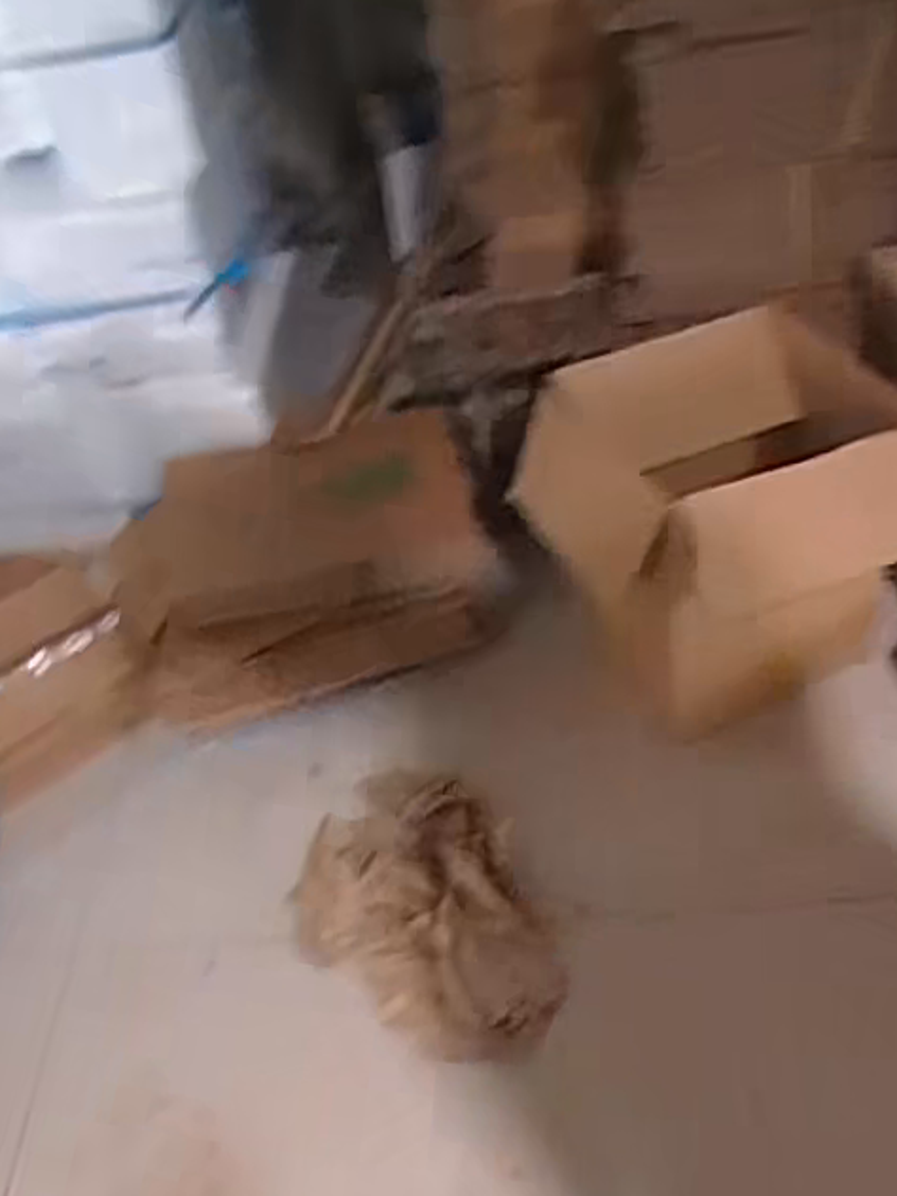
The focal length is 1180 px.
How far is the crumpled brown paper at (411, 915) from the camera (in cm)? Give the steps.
Edges: (325, 816), (559, 1011)
True size ≈ 36.2 cm
Apparent size = sqrt((559 - 325)^2 + (1011 - 816)^2) = 305 px
Distance = focal length * true size / apparent size = 1180 * 36.2 / 305 = 140.1 cm
